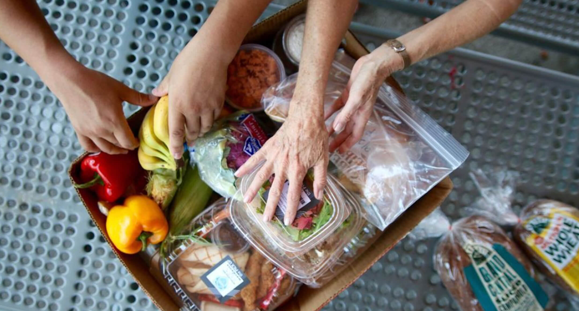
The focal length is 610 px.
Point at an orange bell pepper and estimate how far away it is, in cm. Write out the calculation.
Location: (136, 224)
Endpoints: (108, 234), (164, 214)
Size in pixels = sqrt((164 - 108)**2 + (234 - 214)**2) = 59 px
Real size ~ 8.8 cm
Depth = focal length * real size / size in pixels = 610 * 8.8 / 59 = 91.0 cm
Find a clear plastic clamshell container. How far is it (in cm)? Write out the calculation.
Location: (317, 255)
Endpoints: (235, 226), (359, 246)
Size in pixels = sqrt((359 - 235)**2 + (246 - 226)**2) = 126 px
Real size ~ 18.8 cm
Depth = focal length * real size / size in pixels = 610 * 18.8 / 126 = 91.0 cm
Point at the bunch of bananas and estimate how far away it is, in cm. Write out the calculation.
Location: (156, 138)
Endpoints: (154, 170), (161, 97)
Size in pixels = sqrt((161 - 154)**2 + (170 - 97)**2) = 73 px
Real size ~ 10.5 cm
Depth = focal length * real size / size in pixels = 610 * 10.5 / 73 = 87.7 cm
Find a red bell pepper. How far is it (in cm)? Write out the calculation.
Location: (110, 174)
Endpoints: (74, 183), (143, 170)
Size in pixels = sqrt((143 - 74)**2 + (183 - 170)**2) = 70 px
Real size ~ 10.5 cm
Depth = focal length * real size / size in pixels = 610 * 10.5 / 70 = 91.5 cm
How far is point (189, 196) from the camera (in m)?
0.960
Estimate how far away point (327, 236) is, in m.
0.898
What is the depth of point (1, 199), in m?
1.000
